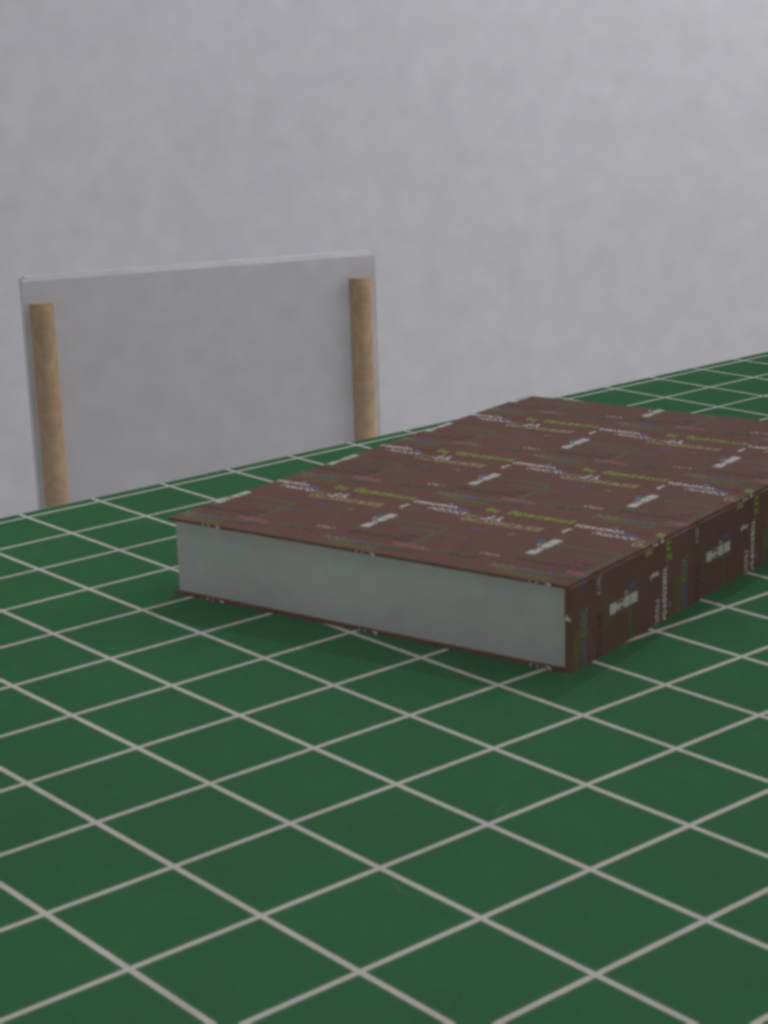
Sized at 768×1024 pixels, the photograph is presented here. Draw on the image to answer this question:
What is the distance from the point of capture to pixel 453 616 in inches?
24.36

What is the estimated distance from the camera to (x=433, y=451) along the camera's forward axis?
2.530ft

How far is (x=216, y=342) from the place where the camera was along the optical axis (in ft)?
7.21

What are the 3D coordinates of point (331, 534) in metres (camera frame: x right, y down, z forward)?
(-0.018, 0.008, 0.654)

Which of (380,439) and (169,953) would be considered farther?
(380,439)

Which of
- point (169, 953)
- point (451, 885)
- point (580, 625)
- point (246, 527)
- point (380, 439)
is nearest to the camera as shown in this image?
point (169, 953)

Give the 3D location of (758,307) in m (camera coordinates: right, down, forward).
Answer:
(0.638, -0.349, 3.194)

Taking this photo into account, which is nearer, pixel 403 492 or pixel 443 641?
pixel 443 641

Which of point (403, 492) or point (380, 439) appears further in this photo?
point (380, 439)

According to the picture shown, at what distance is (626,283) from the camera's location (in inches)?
122.10

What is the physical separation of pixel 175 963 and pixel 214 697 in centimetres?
16.9

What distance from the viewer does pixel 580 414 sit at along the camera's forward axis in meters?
0.83

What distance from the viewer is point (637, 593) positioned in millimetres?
624

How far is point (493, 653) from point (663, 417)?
0.24 m

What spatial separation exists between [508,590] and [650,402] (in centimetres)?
41.0

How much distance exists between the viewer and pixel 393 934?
1.412ft

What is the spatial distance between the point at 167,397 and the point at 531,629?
163.0cm

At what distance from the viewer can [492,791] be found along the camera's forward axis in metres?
0.51

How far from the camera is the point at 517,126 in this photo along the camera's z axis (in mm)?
2974

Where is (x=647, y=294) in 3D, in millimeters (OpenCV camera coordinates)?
(439, -362, 3119)

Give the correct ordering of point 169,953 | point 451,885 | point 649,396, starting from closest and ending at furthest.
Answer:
point 169,953
point 451,885
point 649,396

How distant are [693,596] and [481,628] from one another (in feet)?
0.29

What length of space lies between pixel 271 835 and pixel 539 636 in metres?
0.15
